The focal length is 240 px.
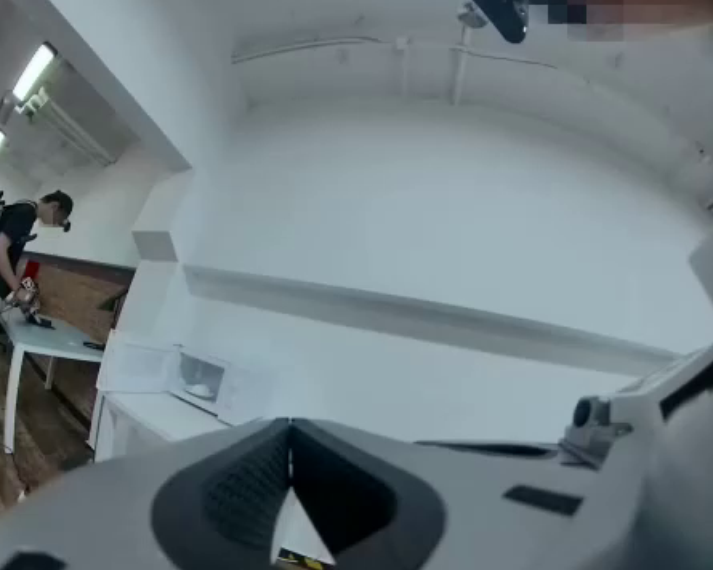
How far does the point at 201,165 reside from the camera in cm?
135.6

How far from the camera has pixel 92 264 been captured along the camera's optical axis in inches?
57.86

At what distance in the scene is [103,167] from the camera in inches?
77.56

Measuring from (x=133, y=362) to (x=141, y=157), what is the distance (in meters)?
2.60

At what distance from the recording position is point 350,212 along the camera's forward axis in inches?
51.46

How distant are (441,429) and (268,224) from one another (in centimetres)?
140.0

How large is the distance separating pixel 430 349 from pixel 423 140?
4.232 feet

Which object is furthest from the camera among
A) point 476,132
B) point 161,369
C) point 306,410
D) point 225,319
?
point 476,132

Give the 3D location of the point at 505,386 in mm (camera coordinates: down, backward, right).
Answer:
(479, -1100, 753)

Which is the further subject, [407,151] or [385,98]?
[385,98]

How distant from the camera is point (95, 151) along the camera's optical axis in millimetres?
1726

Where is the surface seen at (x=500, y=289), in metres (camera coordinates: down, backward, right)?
(0.013, -1.132, 0.692)

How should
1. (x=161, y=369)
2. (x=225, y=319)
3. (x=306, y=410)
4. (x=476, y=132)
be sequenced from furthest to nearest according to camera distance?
1. (x=476, y=132)
2. (x=225, y=319)
3. (x=306, y=410)
4. (x=161, y=369)

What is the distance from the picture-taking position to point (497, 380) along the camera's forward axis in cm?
111.3

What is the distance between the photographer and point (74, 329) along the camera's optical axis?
1.16m

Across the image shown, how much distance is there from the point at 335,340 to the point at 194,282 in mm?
1021

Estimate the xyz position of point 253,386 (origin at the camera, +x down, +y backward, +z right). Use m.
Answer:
(0.441, -0.915, -0.425)

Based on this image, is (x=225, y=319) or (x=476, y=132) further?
(x=476, y=132)

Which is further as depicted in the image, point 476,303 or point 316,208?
point 316,208

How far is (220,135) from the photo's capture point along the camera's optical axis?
1.53 metres

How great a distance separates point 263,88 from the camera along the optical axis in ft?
5.55

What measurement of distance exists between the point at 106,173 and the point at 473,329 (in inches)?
160.70

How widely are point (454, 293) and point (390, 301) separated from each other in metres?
0.30
